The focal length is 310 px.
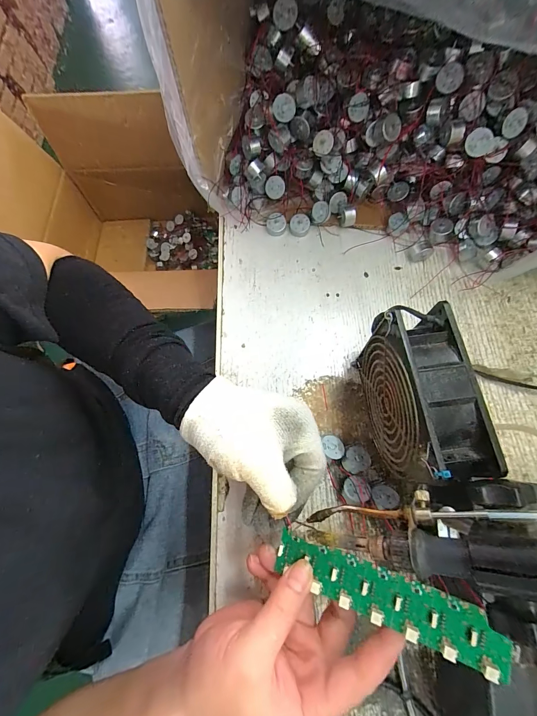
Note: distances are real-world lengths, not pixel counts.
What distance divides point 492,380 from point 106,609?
48.6 centimetres

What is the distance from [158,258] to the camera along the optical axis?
0.733 m

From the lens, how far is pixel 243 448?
0.681 feet

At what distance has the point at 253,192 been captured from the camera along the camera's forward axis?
0.376 meters

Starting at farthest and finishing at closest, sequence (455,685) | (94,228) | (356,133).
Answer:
1. (94,228)
2. (356,133)
3. (455,685)

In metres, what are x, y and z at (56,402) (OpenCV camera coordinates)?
(-0.211, 0.044, 0.312)

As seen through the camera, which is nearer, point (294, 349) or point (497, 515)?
point (497, 515)

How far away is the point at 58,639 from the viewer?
27.9 cm

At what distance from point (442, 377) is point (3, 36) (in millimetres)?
1882

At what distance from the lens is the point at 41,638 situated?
257mm

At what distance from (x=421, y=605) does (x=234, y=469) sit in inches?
5.46

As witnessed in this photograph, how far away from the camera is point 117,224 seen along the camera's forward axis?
777 mm

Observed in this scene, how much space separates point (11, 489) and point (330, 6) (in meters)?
0.512

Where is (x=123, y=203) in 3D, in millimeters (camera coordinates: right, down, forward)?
(-340, -361, 733)

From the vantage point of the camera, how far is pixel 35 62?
137.6 cm

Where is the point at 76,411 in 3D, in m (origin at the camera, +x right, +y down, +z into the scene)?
(-0.210, 0.059, 0.343)

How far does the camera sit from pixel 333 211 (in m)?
0.380

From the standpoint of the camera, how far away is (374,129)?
320mm

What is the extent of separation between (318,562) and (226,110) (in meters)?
0.415

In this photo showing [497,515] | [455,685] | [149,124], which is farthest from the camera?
[149,124]

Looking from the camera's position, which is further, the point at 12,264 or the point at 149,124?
the point at 149,124

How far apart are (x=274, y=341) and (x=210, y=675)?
0.860 feet

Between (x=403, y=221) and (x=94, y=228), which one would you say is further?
(x=94, y=228)
